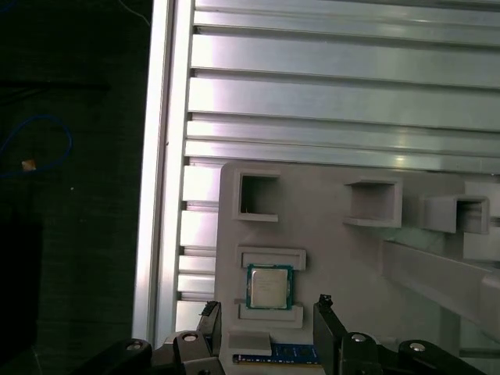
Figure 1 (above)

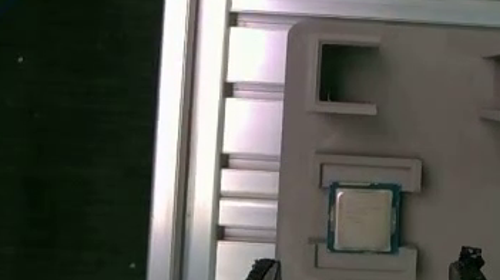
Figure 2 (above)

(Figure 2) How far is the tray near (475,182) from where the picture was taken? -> It's 31.1 cm away.
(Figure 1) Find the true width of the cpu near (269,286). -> I'd say 3.8 cm.
